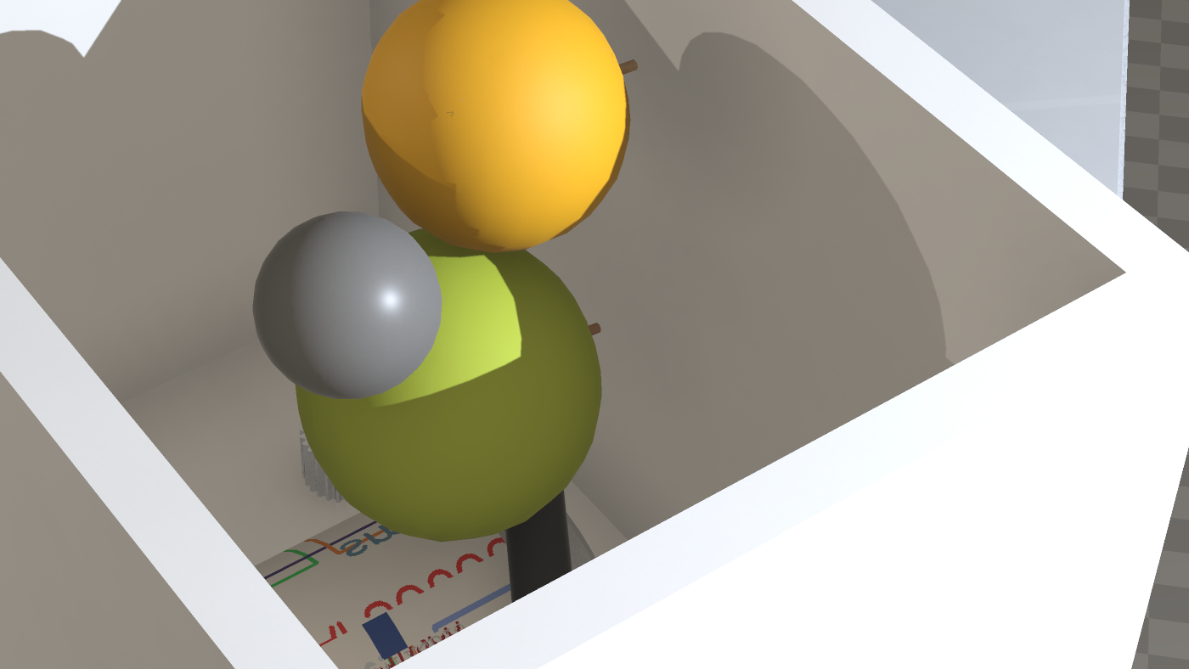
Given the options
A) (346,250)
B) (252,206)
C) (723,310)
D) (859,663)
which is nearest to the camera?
(859,663)

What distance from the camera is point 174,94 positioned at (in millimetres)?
726

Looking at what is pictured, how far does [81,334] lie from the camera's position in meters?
0.759

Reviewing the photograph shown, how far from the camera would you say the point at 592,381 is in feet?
2.016

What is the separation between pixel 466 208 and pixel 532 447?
57 mm

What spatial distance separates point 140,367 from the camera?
30.77 inches

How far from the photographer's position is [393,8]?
0.738 meters

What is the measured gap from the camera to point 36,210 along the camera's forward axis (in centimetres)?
72.0

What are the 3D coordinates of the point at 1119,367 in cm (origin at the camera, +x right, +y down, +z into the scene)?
(9.8, 0.6, 50.8)

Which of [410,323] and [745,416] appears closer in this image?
[410,323]

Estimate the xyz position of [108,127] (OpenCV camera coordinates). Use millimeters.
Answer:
(-128, -54, 718)

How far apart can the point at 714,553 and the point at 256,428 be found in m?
0.336

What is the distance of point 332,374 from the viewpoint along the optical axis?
56.5cm

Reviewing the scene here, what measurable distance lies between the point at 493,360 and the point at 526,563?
0.214 feet

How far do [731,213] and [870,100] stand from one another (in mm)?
74

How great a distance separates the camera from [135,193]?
0.739 metres

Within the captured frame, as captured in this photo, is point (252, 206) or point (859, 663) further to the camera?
point (252, 206)

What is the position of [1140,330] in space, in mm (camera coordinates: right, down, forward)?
(101, -1, 506)

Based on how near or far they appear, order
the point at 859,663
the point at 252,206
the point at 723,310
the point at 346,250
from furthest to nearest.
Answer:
the point at 252,206
the point at 723,310
the point at 346,250
the point at 859,663

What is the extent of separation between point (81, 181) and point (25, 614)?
7.71 inches

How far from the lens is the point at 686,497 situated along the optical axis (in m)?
0.712

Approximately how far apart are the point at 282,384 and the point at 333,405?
0.190 metres
